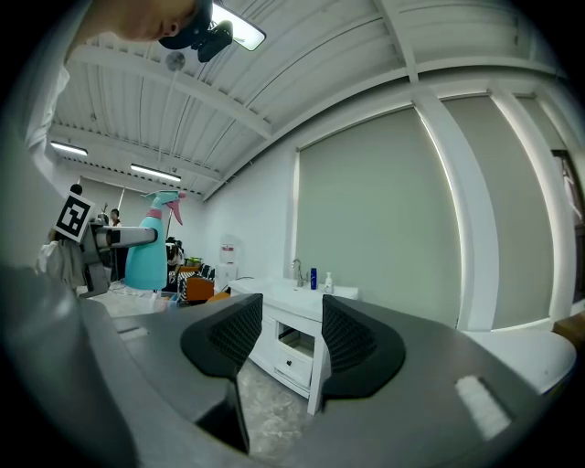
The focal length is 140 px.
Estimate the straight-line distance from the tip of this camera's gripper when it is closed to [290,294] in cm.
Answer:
88.1

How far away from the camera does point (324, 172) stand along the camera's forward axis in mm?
1469

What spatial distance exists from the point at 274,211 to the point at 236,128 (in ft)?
4.85

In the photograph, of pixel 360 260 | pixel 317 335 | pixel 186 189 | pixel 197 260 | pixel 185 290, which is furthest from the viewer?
pixel 186 189

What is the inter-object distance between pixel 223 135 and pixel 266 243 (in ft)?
6.24

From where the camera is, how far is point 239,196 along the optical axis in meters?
2.45

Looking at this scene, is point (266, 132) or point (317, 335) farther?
point (266, 132)

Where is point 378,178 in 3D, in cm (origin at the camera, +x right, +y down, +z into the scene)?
(76.4, -45.8, 106.9)

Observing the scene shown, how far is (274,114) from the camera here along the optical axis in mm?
1531

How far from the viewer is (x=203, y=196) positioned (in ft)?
13.74

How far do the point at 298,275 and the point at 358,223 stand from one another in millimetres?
700

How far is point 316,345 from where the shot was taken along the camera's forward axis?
554 mm

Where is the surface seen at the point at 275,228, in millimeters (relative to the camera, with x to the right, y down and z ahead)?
(-200, -15, 1600)

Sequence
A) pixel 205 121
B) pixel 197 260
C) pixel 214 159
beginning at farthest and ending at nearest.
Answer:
pixel 197 260
pixel 214 159
pixel 205 121

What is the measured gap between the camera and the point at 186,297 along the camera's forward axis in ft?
6.14

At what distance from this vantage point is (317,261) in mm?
1341

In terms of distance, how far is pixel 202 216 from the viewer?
4184mm

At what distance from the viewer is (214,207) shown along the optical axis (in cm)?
350.1

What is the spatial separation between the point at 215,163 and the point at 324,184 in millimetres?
2499

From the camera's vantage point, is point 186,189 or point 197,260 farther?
point 186,189

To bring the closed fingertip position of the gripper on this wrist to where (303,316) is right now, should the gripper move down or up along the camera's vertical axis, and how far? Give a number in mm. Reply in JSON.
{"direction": "down", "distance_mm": 387}

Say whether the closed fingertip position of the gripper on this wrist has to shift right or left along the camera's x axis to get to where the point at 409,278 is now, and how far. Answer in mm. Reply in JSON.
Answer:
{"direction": "right", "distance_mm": 856}

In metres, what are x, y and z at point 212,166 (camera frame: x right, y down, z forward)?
(-1.802, -1.429, 2.696)

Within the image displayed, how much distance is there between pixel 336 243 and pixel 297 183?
92.7cm

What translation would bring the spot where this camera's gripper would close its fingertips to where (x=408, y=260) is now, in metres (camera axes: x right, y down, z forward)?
(0.853, 0.172, 0.721)

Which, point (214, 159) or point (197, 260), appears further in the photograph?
point (197, 260)

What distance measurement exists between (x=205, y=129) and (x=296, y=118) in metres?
1.48
